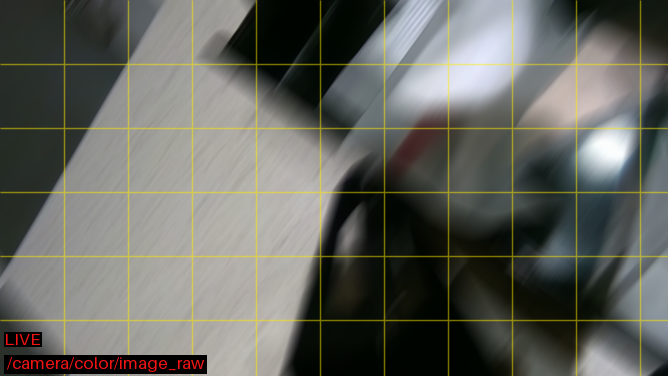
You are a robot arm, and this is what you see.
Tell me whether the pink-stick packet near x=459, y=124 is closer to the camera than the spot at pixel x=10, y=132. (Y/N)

Y

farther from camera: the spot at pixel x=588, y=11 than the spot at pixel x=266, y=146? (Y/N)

N

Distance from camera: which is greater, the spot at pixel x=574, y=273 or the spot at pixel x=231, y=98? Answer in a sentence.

Ranking the spot at pixel x=574, y=273 and the spot at pixel x=231, y=98 by depth, the farther comes out as the spot at pixel x=231, y=98.

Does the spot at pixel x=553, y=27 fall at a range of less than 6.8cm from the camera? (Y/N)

N

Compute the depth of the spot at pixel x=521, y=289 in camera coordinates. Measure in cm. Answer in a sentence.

The spot at pixel x=521, y=289 has a depth from the camera of 16.1cm.

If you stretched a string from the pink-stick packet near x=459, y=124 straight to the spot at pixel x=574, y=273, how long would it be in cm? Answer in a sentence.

The direct distance between the pink-stick packet near x=459, y=124 and the spot at pixel x=574, y=273 works out to 7.3cm.

